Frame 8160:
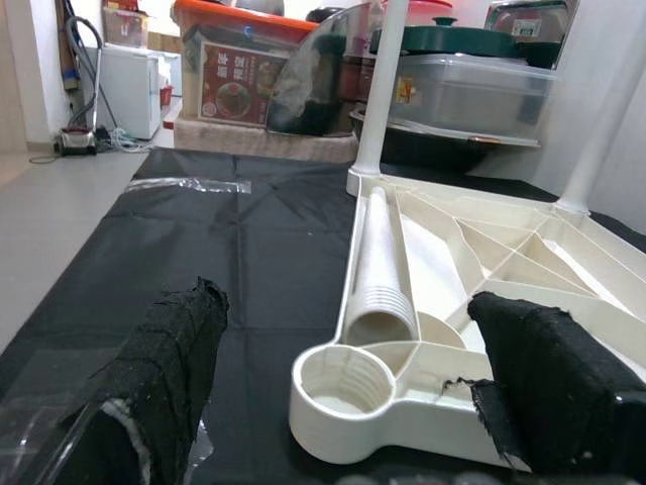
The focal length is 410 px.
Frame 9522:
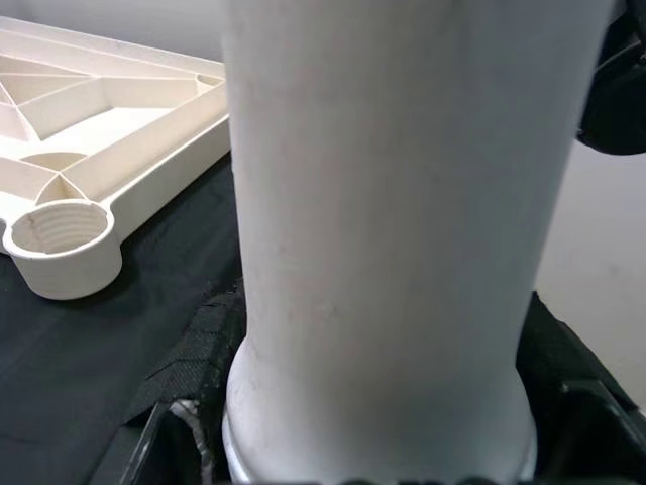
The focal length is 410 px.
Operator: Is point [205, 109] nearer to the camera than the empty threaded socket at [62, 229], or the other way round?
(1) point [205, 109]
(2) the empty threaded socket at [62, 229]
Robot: 2
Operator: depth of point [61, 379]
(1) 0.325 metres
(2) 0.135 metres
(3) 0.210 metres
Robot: 3
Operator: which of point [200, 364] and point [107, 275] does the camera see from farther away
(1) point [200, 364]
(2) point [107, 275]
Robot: 2
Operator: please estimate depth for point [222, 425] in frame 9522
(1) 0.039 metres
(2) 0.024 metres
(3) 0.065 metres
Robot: 3
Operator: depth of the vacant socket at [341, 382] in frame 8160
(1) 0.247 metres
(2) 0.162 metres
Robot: 1
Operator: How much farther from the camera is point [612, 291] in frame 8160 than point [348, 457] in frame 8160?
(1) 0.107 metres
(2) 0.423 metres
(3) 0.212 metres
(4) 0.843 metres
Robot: 3
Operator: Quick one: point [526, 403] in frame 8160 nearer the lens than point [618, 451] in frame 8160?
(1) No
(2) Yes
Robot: 1
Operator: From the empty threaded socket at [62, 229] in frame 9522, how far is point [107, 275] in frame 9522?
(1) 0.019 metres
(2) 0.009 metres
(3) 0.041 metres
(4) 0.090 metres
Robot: 3
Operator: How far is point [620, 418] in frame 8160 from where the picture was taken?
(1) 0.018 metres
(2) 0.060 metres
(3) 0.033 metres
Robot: 2
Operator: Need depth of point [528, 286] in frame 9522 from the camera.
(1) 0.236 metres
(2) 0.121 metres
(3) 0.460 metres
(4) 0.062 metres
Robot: 4
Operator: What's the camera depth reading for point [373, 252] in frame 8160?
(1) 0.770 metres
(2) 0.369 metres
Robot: 2
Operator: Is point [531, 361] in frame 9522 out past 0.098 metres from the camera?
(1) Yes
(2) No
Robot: 2
